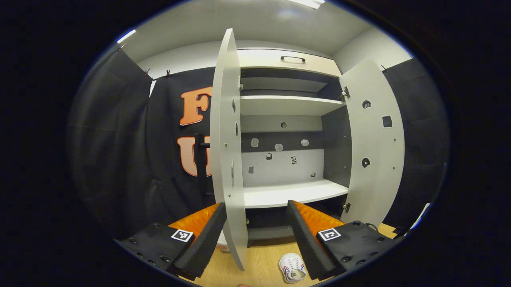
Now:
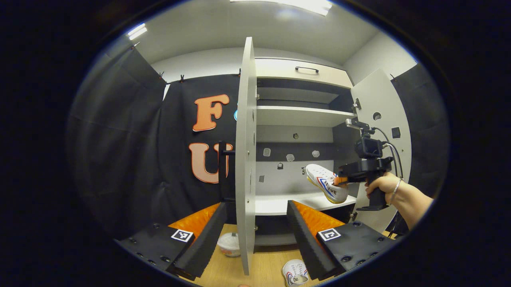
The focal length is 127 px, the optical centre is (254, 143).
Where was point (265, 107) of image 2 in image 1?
[250, 97]
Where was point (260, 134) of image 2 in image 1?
[247, 124]
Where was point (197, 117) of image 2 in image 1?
[184, 111]
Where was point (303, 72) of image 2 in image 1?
[289, 61]
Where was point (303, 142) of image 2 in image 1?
[291, 131]
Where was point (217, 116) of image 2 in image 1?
[203, 109]
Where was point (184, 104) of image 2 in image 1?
[171, 99]
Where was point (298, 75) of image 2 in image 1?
[284, 64]
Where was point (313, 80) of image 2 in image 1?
[299, 69]
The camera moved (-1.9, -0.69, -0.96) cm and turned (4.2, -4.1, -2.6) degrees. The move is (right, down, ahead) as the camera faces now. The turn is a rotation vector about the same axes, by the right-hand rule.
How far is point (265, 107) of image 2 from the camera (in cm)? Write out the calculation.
Same point in image 1: (250, 97)
Lens distortion: too large to triangulate
Estimated depth ≈ 47.4 cm
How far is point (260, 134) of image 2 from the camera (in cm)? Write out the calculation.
Same point in image 1: (247, 124)
Lens distortion: small
Corrected for the turn = (247, 124) rotated by (-4.2, 4.1, 2.6) degrees = (257, 133)
Parallax in x = 257 - 260 = -3 px, too small to triangulate
Estimated depth ≈ 72.7 cm
